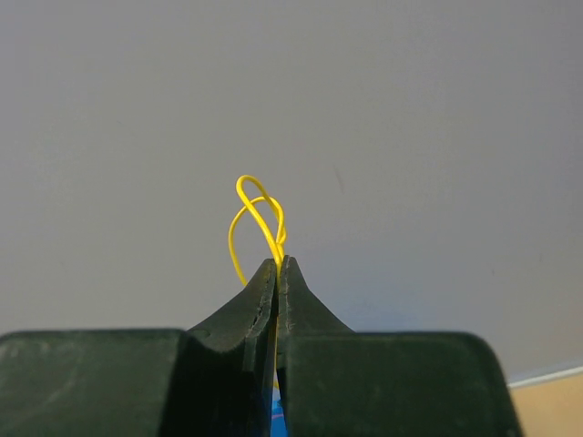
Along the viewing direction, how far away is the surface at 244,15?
26.6cm

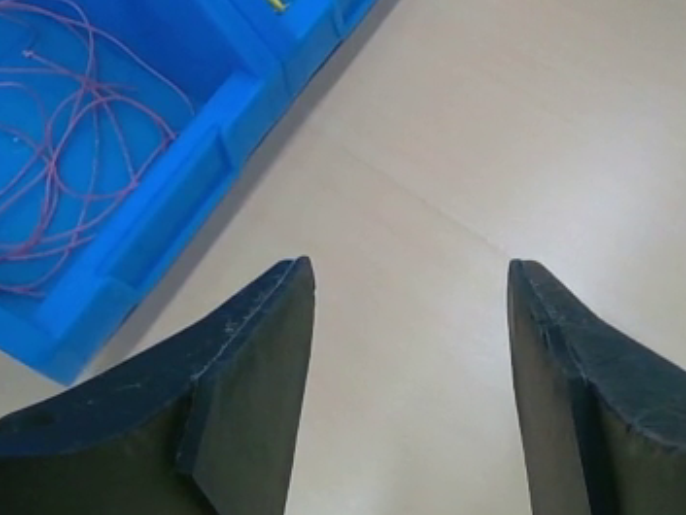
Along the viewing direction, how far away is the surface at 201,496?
8.8cm

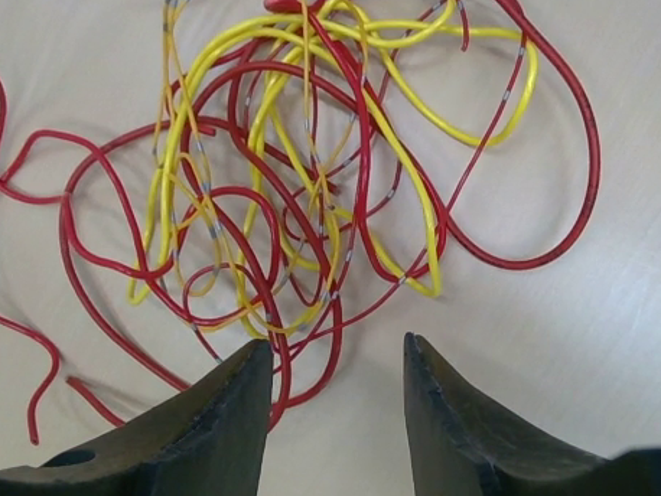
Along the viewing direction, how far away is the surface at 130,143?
23.3cm

